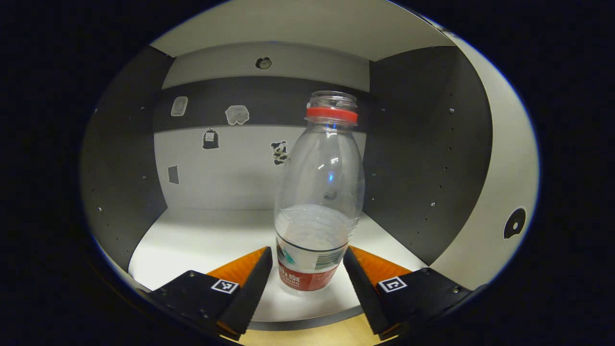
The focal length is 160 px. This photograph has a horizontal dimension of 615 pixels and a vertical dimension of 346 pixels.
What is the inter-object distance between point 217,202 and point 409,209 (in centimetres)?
39.1

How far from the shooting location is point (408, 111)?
0.207 meters

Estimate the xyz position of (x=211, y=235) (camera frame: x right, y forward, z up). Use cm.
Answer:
(-17.7, 22.6, -12.5)

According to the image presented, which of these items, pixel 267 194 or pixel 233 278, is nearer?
pixel 233 278

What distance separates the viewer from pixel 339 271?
0.597 ft

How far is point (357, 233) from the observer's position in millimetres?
276

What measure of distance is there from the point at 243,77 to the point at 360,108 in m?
0.267

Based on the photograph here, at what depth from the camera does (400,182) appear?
0.803 ft

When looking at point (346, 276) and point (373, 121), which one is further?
point (373, 121)

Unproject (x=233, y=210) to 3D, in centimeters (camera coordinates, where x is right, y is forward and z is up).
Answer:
(-17.0, 31.9, -9.1)

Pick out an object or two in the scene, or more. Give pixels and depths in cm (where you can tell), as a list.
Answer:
- bottle (318, 192): 9.0 cm
- white shelf (192, 240): 19.5 cm
- cabinet (144, 163)

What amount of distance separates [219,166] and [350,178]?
280 millimetres

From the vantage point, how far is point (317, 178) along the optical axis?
0.293ft

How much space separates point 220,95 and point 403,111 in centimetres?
35.1

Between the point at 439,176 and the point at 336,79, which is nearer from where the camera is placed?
the point at 439,176

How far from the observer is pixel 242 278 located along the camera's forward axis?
7.7cm

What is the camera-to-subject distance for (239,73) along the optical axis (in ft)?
0.729

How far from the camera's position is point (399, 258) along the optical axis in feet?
0.638
